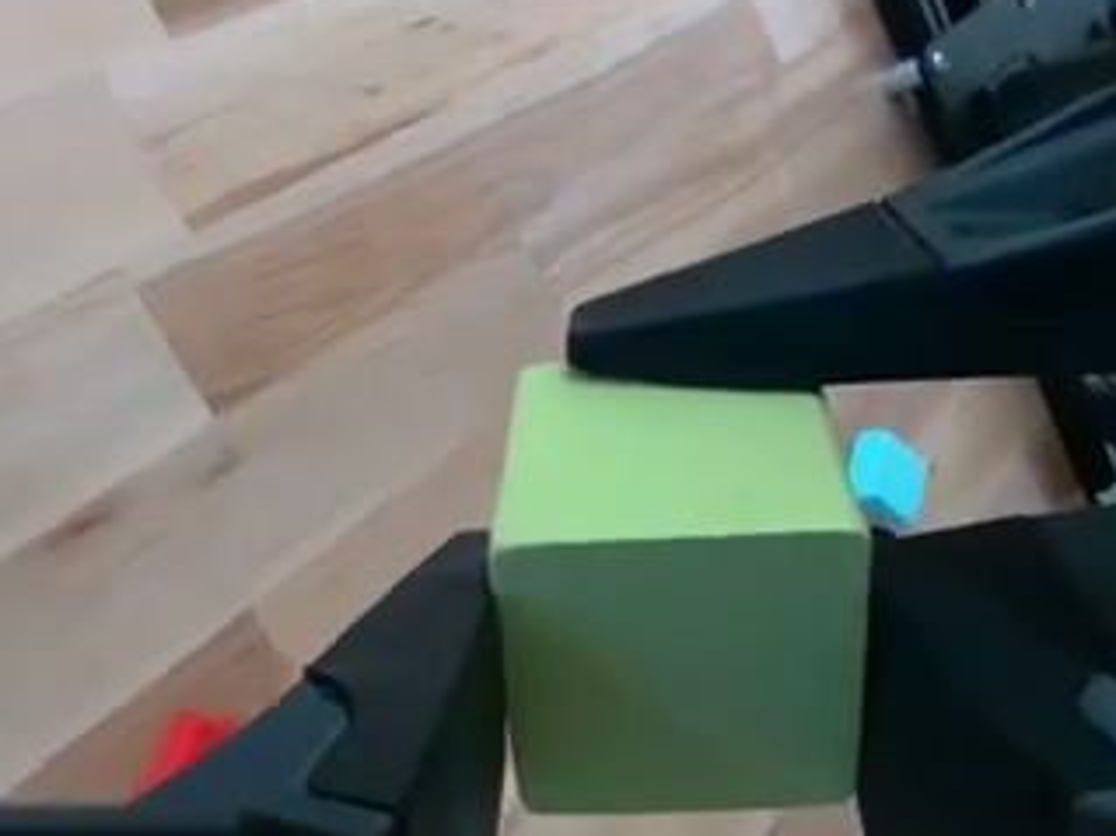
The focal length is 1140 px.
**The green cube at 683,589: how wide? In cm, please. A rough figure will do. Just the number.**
3

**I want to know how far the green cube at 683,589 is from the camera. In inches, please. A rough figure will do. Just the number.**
3

